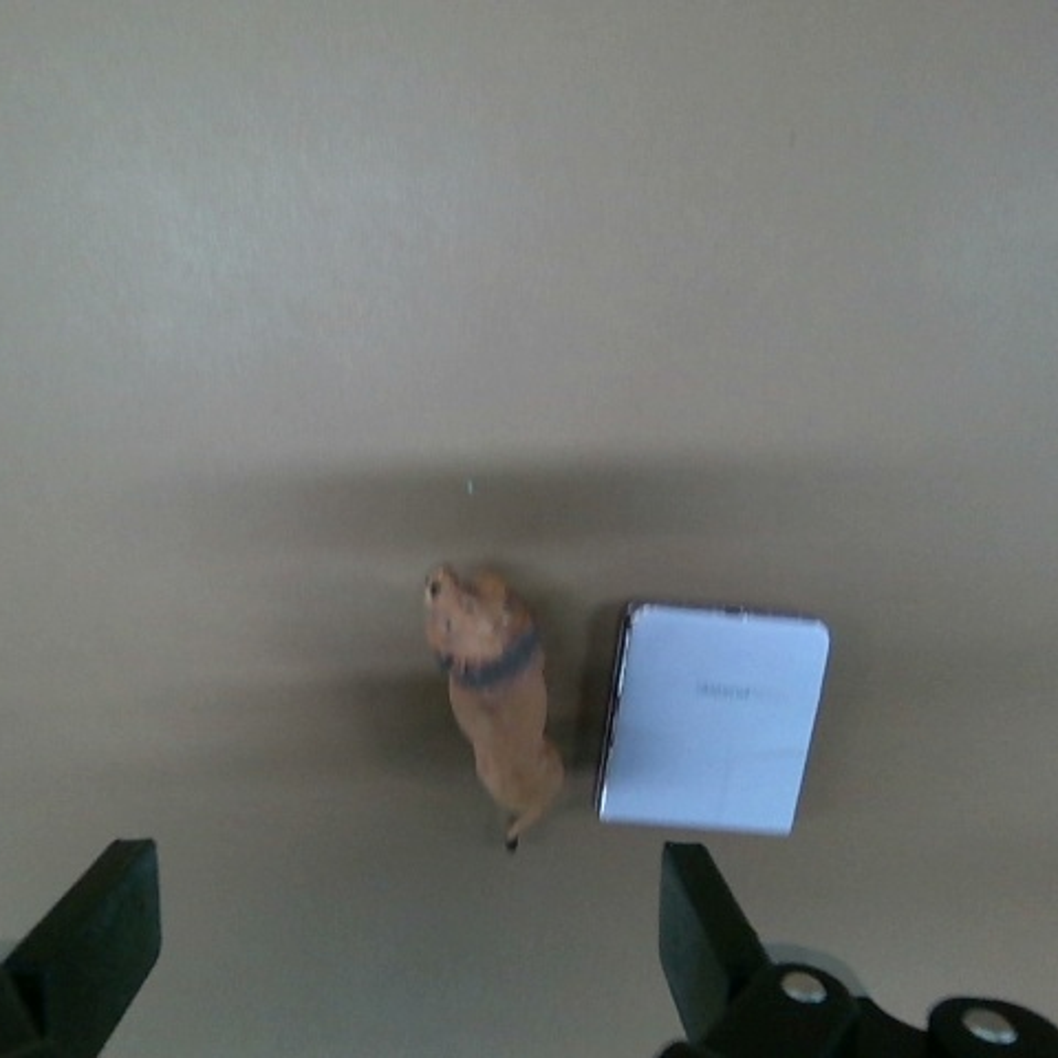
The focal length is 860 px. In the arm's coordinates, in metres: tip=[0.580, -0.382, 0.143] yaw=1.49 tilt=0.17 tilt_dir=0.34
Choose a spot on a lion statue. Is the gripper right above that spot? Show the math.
Lion statue: at (492, 702)
Where the gripper would land: (407, 611)
Offset right in the image ≈ 0.025 m
Offset up in the image ≈ -0.014 m
Image right, in the arm's axes = (cos(yaw), sin(yaw)) = (cos(1.49), sin(1.49)) = (0.081, 0.997)
Image up, in the arm's axes = (-sin(yaw), cos(yaw)) = (-0.997, 0.081)
Move = offset right · image right + offset up · image up = 0.025 · (0.081, 0.997) + (-0.014) · (-0.997, 0.081) = (0.016, 0.024) m
Goal = tip + move = (0.580, -0.382) + (0.016, 0.024) = (0.596, -0.358) m
Length of the move = √(0.016² + 0.024²) = 0.029 m
Lined up (within 0.02 m)? 0.029 ≥ 0.02, so no
